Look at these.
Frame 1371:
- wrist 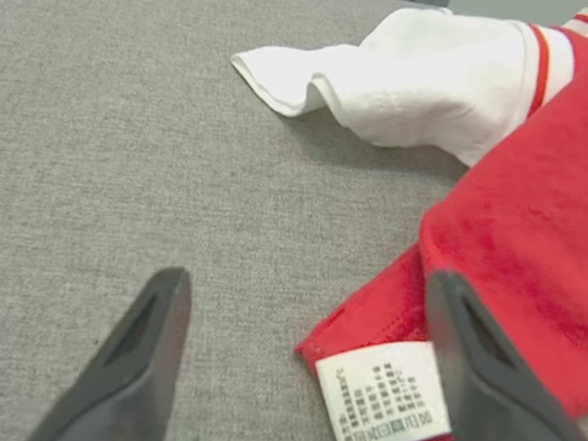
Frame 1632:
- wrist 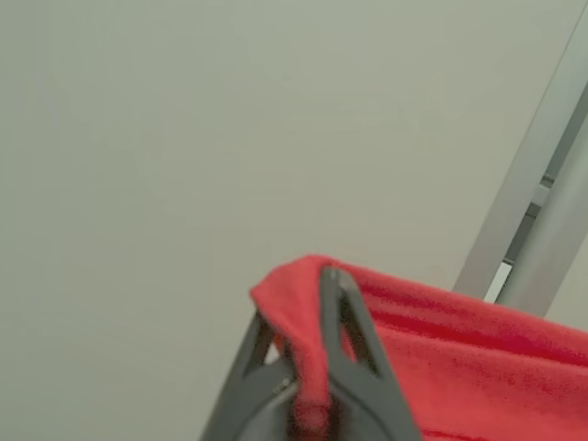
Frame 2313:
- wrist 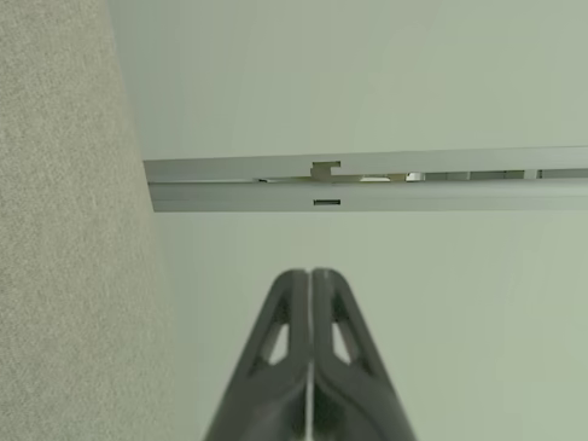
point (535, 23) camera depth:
64.6 centimeters
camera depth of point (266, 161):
74.3 centimeters
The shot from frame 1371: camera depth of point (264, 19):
30.0 centimeters
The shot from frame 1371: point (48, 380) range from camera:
13.8 centimeters
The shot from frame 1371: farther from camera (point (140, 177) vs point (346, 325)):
point (140, 177)
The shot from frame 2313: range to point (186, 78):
69.7 centimeters
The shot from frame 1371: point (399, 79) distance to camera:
19.0 centimeters
